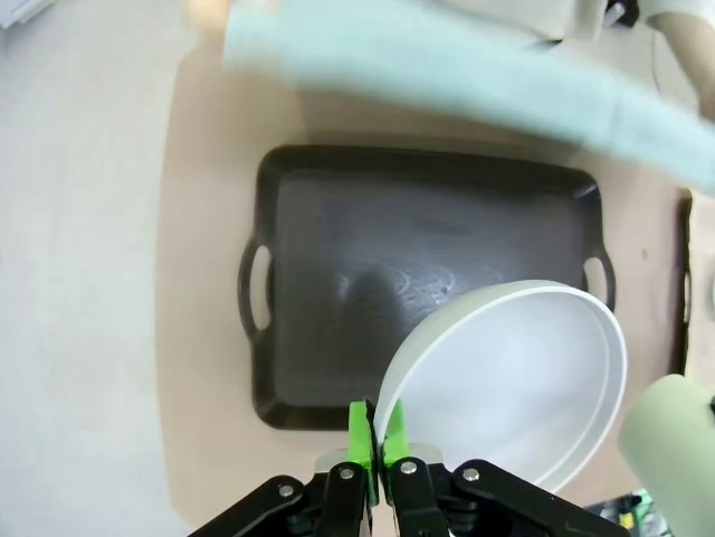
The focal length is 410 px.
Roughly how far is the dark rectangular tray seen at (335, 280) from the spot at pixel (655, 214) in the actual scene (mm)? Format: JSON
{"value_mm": 512}
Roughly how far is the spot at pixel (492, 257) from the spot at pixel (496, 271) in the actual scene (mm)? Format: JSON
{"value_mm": 17}
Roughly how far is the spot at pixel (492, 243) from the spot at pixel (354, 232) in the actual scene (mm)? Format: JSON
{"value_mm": 163}
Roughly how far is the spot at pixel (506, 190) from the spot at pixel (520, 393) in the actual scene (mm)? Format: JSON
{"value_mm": 339}
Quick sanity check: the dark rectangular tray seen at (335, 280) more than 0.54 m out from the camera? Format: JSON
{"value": false}
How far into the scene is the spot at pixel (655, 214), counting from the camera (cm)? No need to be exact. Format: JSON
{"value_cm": 51}
